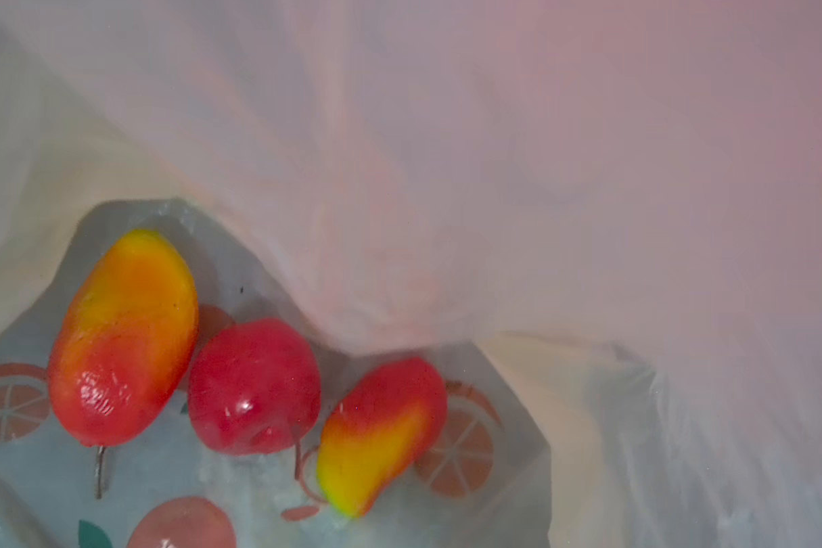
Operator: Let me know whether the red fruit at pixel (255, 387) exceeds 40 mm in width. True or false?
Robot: True.
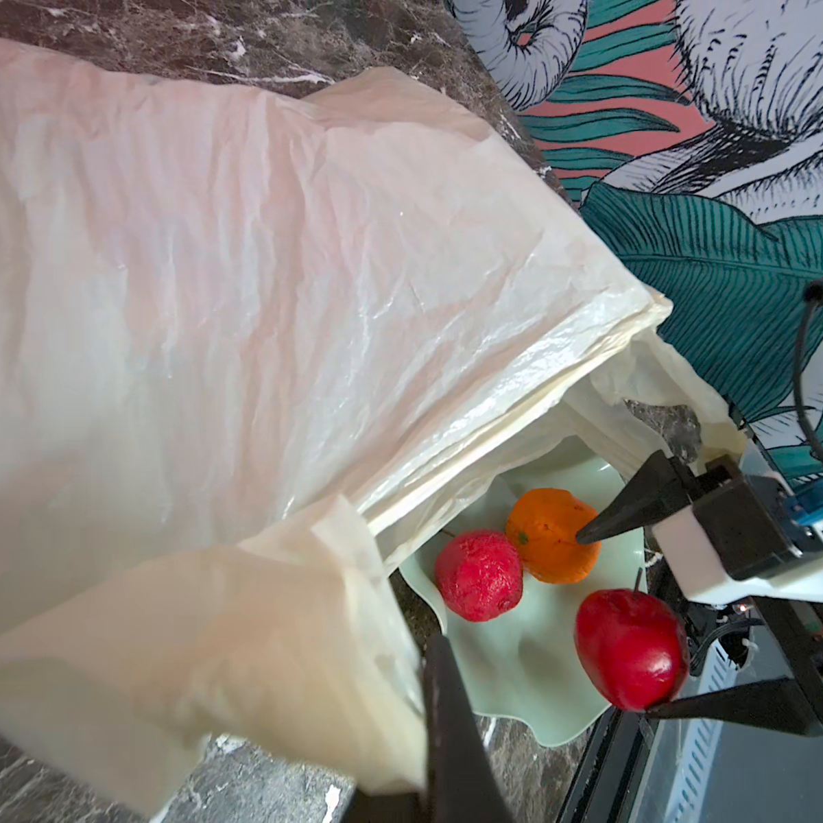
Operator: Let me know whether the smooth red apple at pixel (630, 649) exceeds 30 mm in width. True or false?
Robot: True.
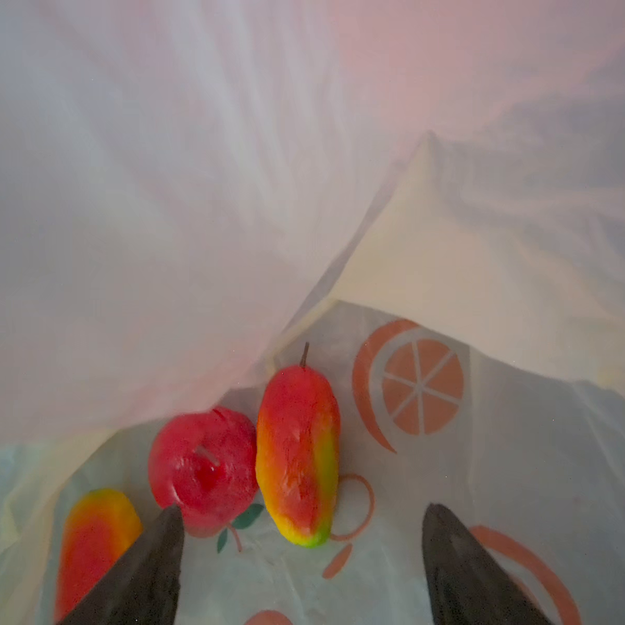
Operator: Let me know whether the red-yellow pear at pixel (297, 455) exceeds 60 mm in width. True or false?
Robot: False.
